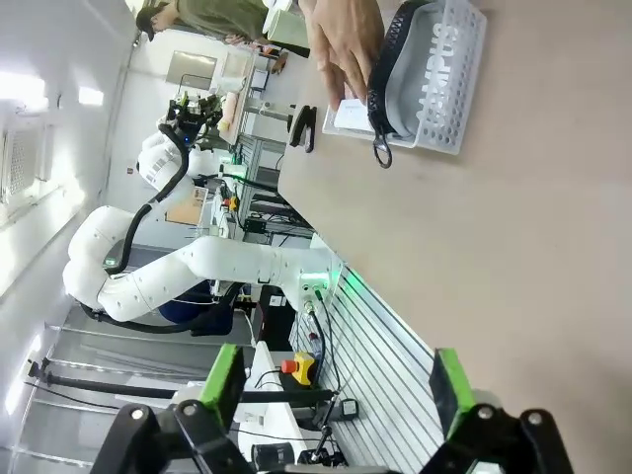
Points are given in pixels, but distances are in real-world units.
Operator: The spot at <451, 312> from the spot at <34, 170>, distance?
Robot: About 306.7 cm apart.
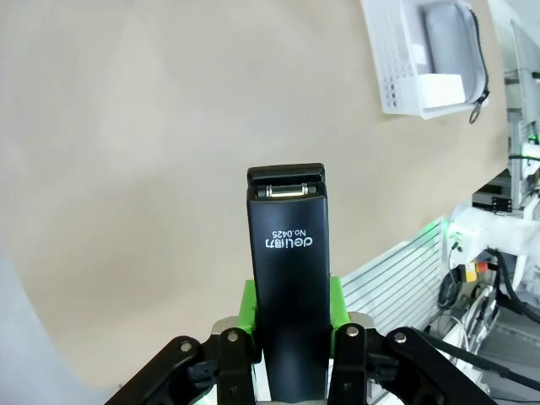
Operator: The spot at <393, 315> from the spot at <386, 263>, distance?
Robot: About 18.4 cm apart.
